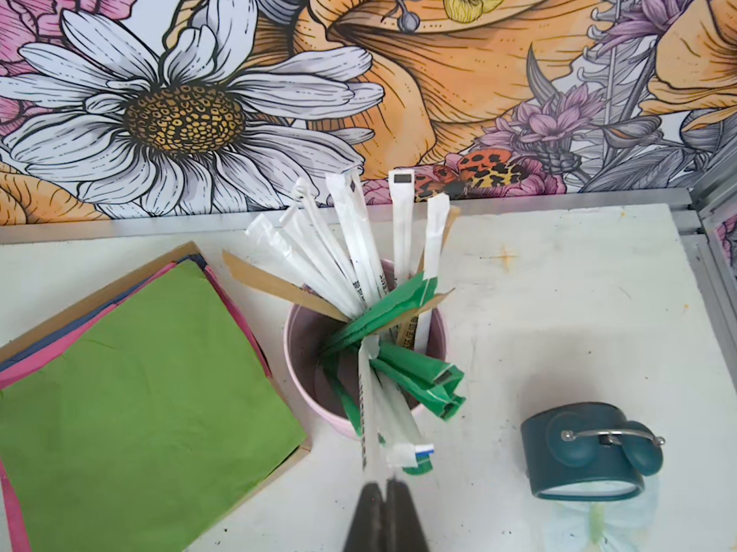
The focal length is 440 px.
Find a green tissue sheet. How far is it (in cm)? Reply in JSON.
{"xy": [146, 430], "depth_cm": 35.6}
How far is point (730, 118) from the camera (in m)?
0.43
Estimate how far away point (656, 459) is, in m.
0.32
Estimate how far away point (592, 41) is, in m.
0.33
